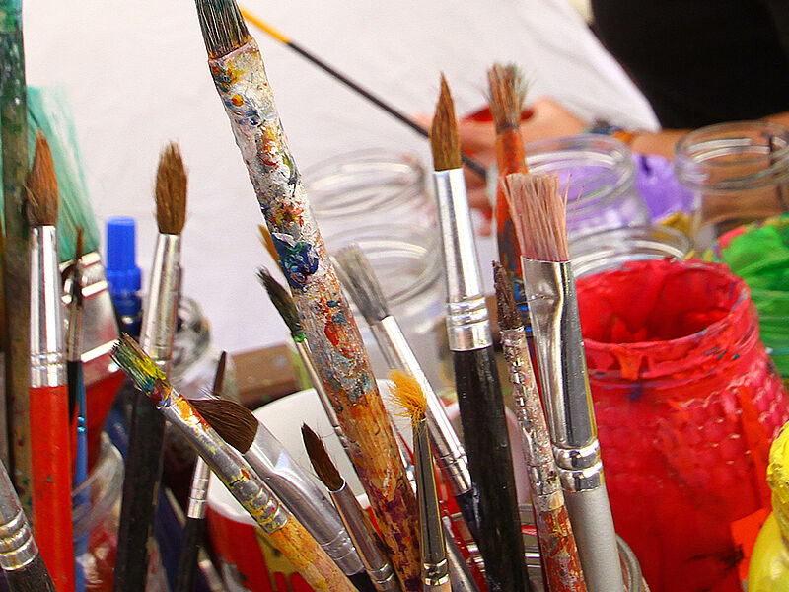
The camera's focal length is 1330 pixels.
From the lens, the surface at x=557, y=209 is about 40.6 cm away.
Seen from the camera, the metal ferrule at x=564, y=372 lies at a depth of 41.2 cm.
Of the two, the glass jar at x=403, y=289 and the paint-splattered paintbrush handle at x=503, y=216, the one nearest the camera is the paint-splattered paintbrush handle.
